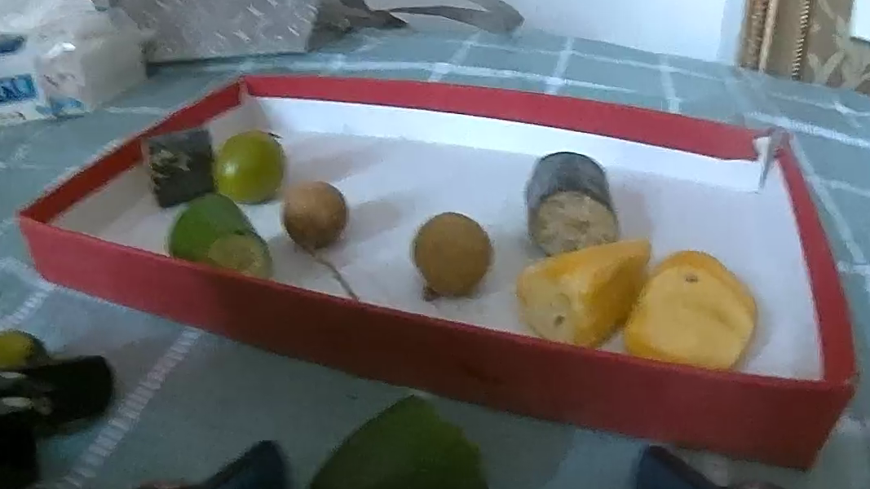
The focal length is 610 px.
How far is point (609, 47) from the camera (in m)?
0.547
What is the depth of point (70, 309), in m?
0.215
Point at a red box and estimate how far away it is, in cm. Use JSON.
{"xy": [744, 415], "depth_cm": 15.2}
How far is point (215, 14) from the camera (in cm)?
47.9
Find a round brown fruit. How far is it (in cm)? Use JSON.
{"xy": [449, 249], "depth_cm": 21.4}
